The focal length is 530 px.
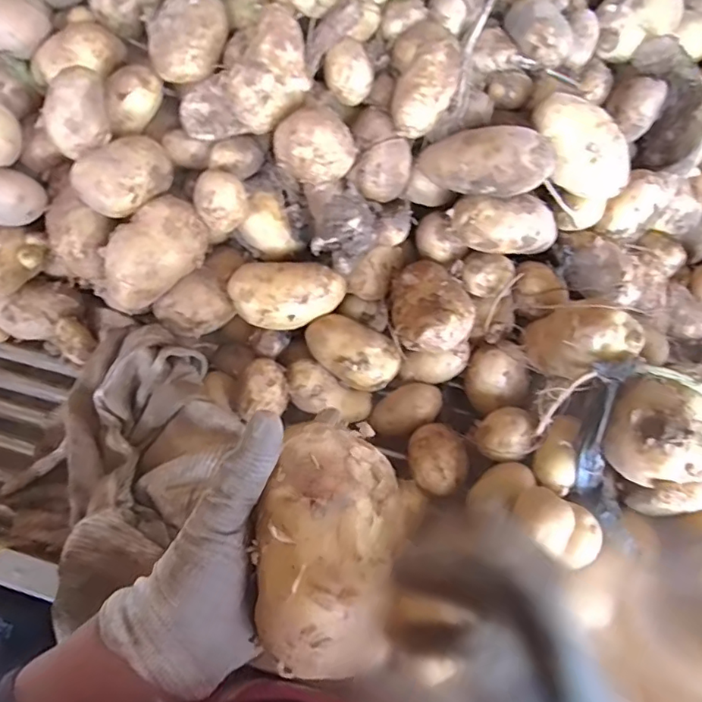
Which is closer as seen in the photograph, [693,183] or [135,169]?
[135,169]

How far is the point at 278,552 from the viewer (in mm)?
258

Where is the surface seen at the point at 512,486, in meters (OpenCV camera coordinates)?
(0.130, 0.109, 0.425)

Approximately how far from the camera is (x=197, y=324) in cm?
49.0

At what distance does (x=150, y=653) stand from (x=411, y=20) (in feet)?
1.746

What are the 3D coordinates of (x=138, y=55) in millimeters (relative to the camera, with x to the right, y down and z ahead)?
(-211, -294, 524)

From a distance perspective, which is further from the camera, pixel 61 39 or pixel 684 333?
pixel 684 333

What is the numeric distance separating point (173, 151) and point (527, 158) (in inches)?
12.23

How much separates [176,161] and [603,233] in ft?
1.359

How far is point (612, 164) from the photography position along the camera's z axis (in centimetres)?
44.7

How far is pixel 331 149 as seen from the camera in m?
0.423

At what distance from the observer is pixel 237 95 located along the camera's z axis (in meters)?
0.437

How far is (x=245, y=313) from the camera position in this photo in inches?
18.65

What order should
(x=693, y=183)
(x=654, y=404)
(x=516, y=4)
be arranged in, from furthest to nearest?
1. (x=693, y=183)
2. (x=516, y=4)
3. (x=654, y=404)

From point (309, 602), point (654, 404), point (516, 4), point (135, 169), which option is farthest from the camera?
point (516, 4)

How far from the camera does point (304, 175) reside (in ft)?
1.434

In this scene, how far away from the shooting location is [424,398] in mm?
498

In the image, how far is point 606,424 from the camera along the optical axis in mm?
421

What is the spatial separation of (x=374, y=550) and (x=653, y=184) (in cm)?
44.1

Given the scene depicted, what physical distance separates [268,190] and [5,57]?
25.3 cm

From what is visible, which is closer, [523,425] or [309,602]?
[309,602]

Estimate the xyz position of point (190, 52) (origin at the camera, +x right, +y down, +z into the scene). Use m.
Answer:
(-0.137, -0.254, 0.449)

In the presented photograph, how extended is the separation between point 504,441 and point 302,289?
22.3cm
